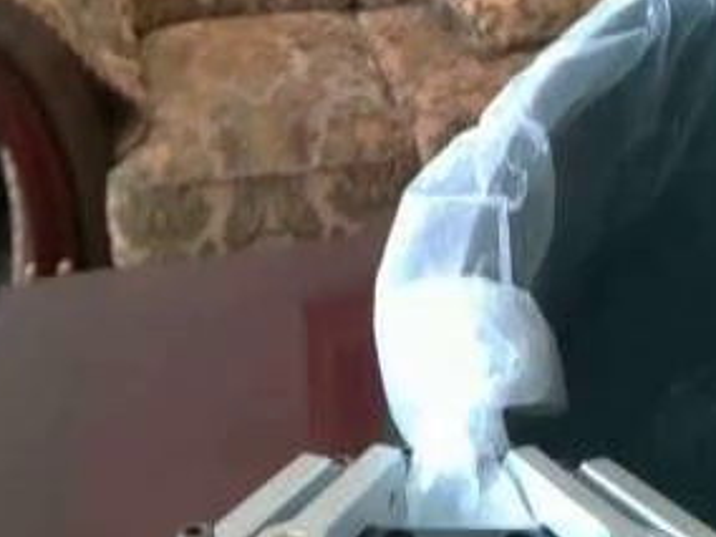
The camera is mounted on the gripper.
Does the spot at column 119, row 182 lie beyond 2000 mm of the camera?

no

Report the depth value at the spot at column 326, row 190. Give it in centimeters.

approximately 144.3 cm

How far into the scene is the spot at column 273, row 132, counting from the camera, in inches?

approximately 57.1 in

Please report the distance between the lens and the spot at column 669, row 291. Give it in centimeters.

approximately 26.2 cm

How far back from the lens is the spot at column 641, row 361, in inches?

approximately 10.5 in

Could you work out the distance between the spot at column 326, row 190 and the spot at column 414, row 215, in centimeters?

approximately 125.6 cm

